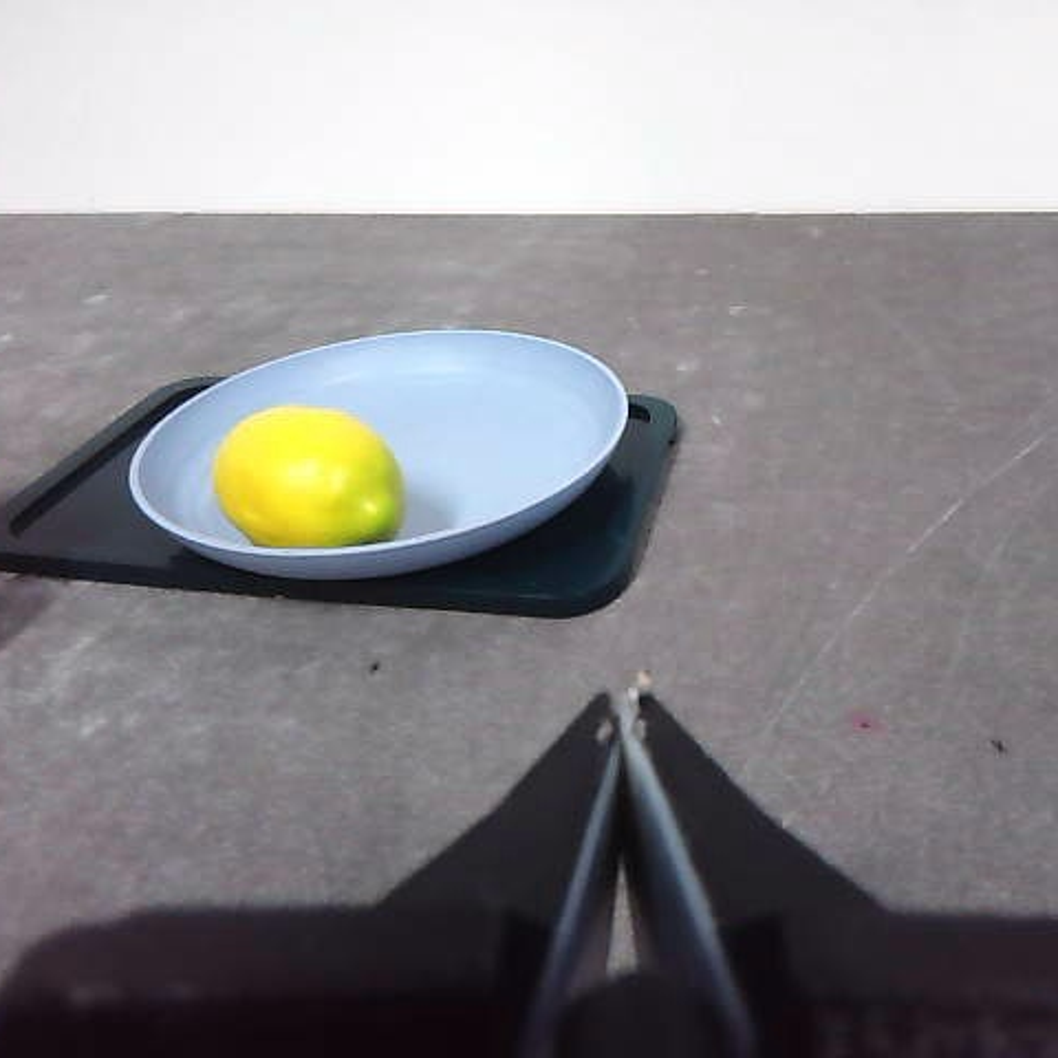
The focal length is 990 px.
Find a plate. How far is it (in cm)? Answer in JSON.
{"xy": [501, 424], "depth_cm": 45.3}
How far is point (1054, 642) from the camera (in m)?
0.324
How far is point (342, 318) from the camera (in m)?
0.615
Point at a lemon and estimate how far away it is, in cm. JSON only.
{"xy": [305, 474], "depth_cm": 33.7}
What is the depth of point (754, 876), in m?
0.084
